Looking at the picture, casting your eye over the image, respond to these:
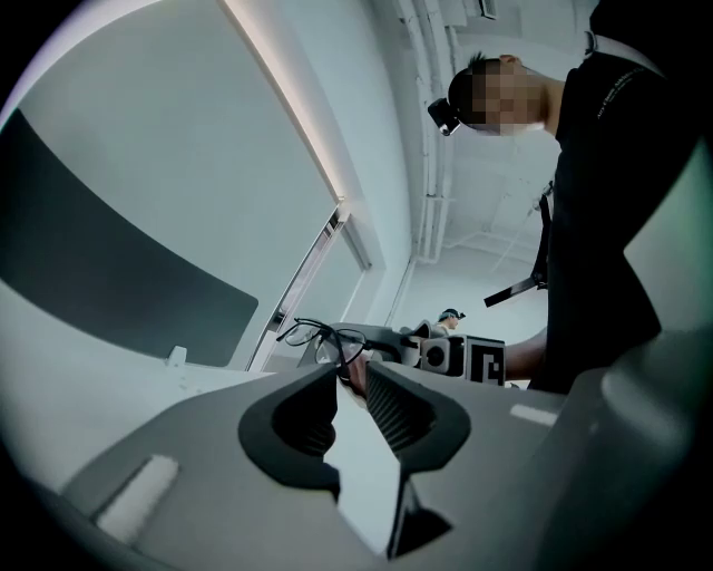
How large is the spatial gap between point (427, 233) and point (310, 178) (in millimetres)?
1996

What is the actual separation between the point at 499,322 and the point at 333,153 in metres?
2.836

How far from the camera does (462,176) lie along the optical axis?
157.6cm

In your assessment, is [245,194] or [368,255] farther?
[368,255]

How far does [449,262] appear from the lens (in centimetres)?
260.8

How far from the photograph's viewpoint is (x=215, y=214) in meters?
0.434

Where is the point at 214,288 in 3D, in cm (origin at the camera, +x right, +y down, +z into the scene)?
(-35.1, 1.0, 35.3)

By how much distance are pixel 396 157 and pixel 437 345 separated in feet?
5.235

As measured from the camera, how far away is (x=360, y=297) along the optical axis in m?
1.723

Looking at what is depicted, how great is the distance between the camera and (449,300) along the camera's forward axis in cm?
238.1

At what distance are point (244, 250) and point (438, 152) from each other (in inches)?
74.49

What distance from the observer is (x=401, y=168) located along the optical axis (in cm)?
139.6

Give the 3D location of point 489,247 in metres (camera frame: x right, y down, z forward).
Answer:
(2.245, -0.616, 2.314)

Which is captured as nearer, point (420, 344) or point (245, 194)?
point (420, 344)

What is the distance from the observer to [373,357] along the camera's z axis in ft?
0.561

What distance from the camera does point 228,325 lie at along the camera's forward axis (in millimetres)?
409

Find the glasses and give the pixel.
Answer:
[316,331]

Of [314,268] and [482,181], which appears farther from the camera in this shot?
[482,181]
